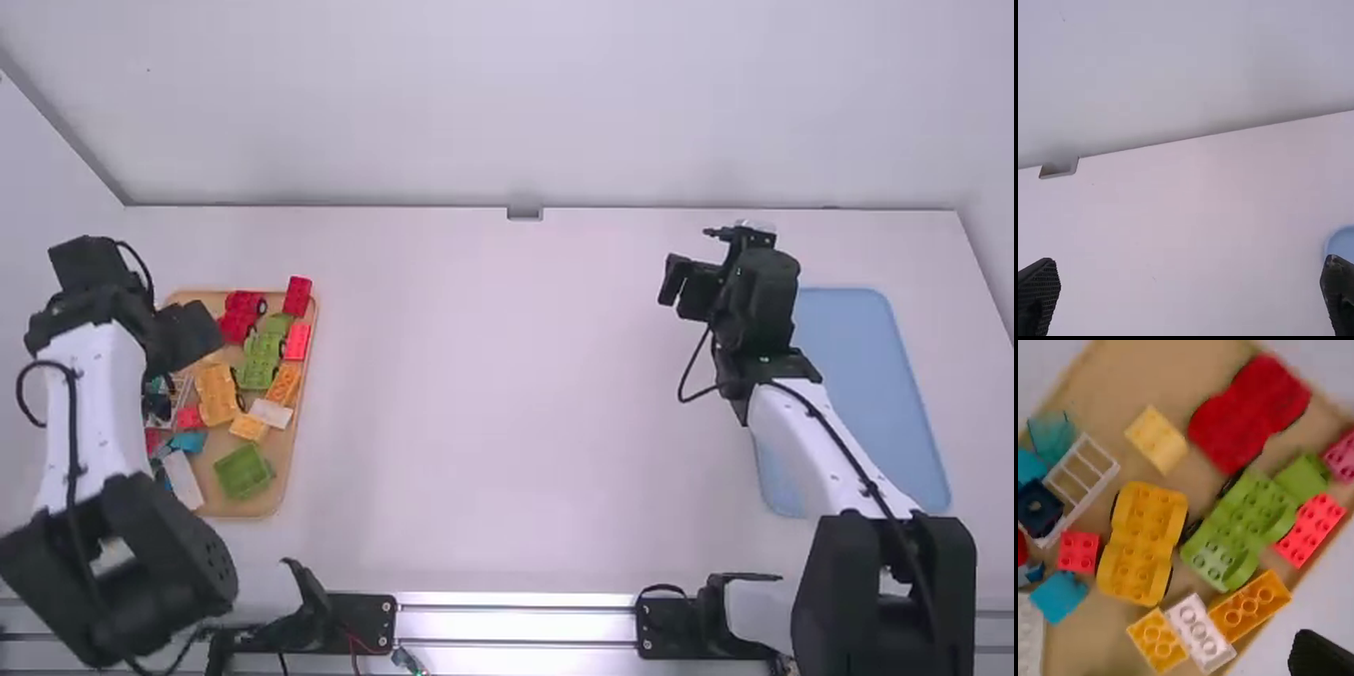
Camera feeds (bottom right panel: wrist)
<question>does the gripper need to shift right to line up with the deeper yellow brick seen at (x=1156, y=640)
Reply YES or NO.</question>
<answer>YES.</answer>
<question>What's the forward offset of the pale yellow brick seen at (x=1155, y=439) from the fingertips along the tool axis (millimeters)? Answer in a sentence.</question>
<answer>Along the tool axis, the pale yellow brick seen at (x=1155, y=439) sits beyond the tool tip by 198 mm.</answer>
<question>The pale yellow brick seen at (x=1155, y=439): lateral and vertical shift needed to align the TCP (millimeters)? Answer in a sentence.</question>
<answer>Lining up the fingers on the pale yellow brick seen at (x=1155, y=439) means moving them 12 mm to the right and 30 mm up.</answer>
<question>Test item: indicate whether the red car seen at (x=1249, y=412) is located left or right of the gripper. Answer in a sentence.</question>
<answer>The lateral correction needed for the red car seen at (x=1249, y=412) is to the right.</answer>
<question>What distance is the orange brick seen at (x=1249, y=608) from the robot's fingertips (millimeters)? Answer in a sentence.</question>
<answer>The Euclidean distance from the gripper fingertips to the orange brick seen at (x=1249, y=608) is 187 mm.</answer>
<question>Say whether the arm needs to shift left or right to align with the white brick seen at (x=1200, y=634). Answer in a sentence.</question>
<answer>The lateral correction needed for the white brick seen at (x=1200, y=634) is to the right.</answer>
<question>Going 67 mm along the direction the fingers point: short of the small coral brick seen at (x=1078, y=553) still? Reply YES or NO.</question>
<answer>YES.</answer>
<question>From the fingertips, how would one move along the gripper's axes to arrive at the tan tray seen at (x=1156, y=372) (millimeters)? Answer in a sentence.</question>
<answer>The fingertips will meet the tan tray seen at (x=1156, y=372) after a gripper-frame move of 14 mm to the right, 81 mm up and 243 mm forward.</answer>
